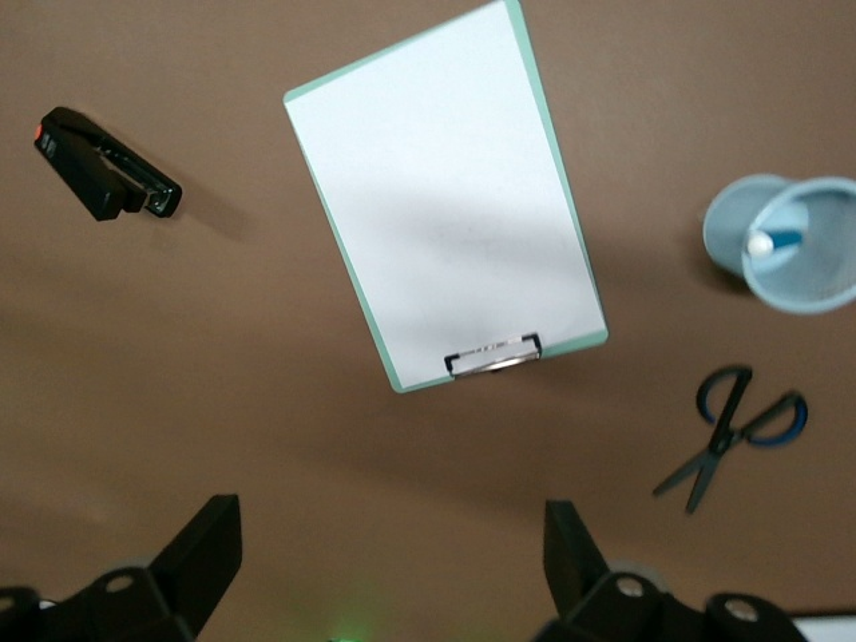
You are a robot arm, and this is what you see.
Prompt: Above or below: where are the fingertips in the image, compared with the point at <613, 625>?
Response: In the image, the fingertips are above the point at <613, 625>.

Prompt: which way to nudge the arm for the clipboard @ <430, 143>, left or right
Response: The side of the gripper that the clipboard @ <430, 143> is on is the right.

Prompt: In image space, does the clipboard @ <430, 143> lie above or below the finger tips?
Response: In the image, the clipboard @ <430, 143> is above the finger tips.

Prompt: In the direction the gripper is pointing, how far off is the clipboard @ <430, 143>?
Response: Looking down the gripper's axis, the fingertips are behind the clipboard @ <430, 143> by 323 millimetres.

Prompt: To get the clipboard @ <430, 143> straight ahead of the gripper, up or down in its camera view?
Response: Per the wrist feed, pointing the jaws at the clipboard @ <430, 143> needs a move up.

